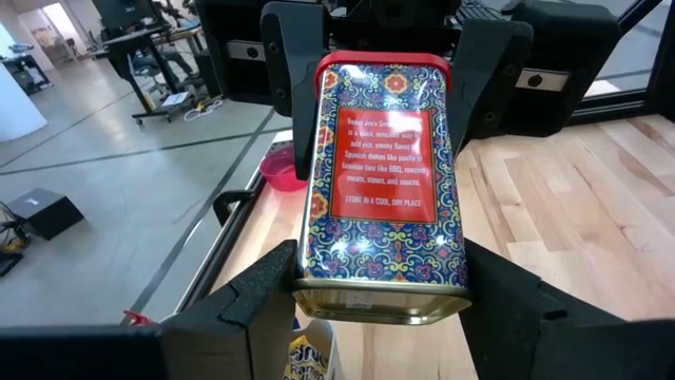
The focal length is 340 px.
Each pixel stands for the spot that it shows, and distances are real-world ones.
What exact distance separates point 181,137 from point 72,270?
177.1 centimetres

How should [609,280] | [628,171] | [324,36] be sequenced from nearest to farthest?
[324,36] → [609,280] → [628,171]

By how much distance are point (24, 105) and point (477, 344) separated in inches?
236.00

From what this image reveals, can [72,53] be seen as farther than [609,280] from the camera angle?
Yes

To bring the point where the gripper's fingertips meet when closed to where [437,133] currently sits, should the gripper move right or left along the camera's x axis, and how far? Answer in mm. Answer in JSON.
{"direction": "right", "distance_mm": 19}

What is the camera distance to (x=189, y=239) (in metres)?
2.07

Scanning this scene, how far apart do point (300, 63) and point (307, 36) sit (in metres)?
0.01

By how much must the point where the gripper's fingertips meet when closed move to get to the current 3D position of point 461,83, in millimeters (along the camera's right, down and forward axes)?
(39, -63, 28)

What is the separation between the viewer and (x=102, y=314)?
67.72 inches

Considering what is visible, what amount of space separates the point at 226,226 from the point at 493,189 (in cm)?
44.1

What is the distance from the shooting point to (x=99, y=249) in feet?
7.21

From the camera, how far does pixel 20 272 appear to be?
2179 millimetres

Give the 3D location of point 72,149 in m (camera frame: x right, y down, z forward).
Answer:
(-3.159, -0.518, 3.979)

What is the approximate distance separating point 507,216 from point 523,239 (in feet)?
0.15

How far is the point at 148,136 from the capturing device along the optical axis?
3.76 m

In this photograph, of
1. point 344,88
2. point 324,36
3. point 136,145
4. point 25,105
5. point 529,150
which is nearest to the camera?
point 344,88

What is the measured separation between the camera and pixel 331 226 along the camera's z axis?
0.09 m

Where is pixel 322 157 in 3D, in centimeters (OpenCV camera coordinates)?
(-0.5, -1.0, 10.0)

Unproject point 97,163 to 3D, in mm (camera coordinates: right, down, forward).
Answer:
(-2473, -308, 3443)

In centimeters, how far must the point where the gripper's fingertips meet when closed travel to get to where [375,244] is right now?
2.4

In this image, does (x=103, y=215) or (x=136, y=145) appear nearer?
(x=103, y=215)

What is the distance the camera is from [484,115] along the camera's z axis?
165 mm

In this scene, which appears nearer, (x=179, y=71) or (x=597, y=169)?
(x=597, y=169)

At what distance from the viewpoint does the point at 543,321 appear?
0.197 feet

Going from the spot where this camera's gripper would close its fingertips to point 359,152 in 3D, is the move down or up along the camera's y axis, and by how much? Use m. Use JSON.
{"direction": "up", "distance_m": 0.031}

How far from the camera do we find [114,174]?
313.3 cm

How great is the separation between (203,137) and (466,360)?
3.47m
